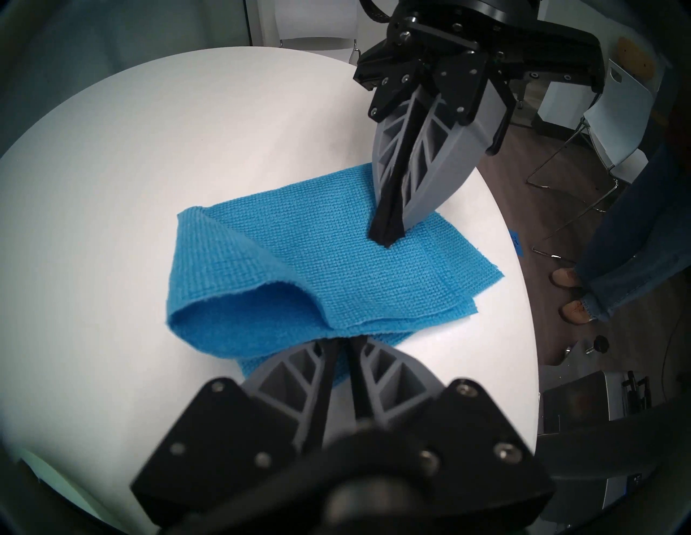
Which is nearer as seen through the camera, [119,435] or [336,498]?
[336,498]

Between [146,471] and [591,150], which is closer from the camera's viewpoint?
[146,471]

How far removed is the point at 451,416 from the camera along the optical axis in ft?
0.20

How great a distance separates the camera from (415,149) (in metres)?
0.13

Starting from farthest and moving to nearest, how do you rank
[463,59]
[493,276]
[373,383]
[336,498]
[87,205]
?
1. [87,205]
2. [493,276]
3. [463,59]
4. [373,383]
5. [336,498]

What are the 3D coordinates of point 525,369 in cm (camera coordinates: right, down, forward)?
(8.9, 5.0, 11.6)

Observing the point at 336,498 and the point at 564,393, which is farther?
the point at 564,393

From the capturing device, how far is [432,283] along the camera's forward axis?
0.464ft

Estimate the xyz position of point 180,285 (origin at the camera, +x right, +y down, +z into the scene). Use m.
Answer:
(-0.056, 0.007, 0.085)

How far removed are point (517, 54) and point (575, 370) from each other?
96.7cm

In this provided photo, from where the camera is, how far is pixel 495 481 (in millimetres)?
44

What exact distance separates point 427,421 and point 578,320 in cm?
119.6

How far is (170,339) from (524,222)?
1467 mm

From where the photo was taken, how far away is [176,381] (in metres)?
0.11

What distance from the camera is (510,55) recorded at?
103 mm

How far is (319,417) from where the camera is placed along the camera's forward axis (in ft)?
0.24

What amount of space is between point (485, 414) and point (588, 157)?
2.52 meters

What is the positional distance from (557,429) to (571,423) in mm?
54

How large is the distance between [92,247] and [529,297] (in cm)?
122.6

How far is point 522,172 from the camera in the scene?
1.42 meters

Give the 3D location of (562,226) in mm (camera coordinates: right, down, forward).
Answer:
(1093, -195, 1176)

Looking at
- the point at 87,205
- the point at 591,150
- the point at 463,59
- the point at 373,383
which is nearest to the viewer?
the point at 373,383

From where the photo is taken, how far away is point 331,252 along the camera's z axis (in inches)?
5.90
